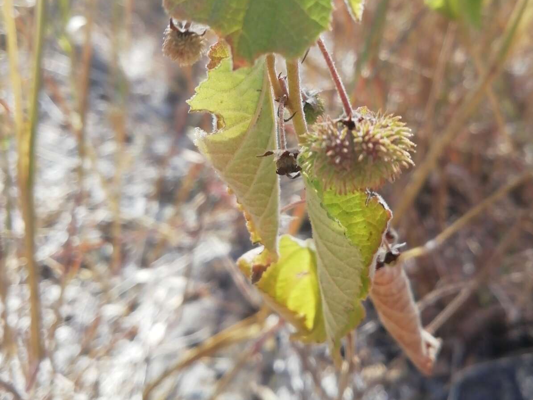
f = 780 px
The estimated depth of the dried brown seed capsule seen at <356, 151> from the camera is 13.5cm.
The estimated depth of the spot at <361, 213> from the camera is 14.6cm.
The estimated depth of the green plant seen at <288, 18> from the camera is 12.7cm.
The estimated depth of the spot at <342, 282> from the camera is 14.4cm.
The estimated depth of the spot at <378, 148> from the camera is 13.9cm.
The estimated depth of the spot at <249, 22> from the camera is 12.8cm.
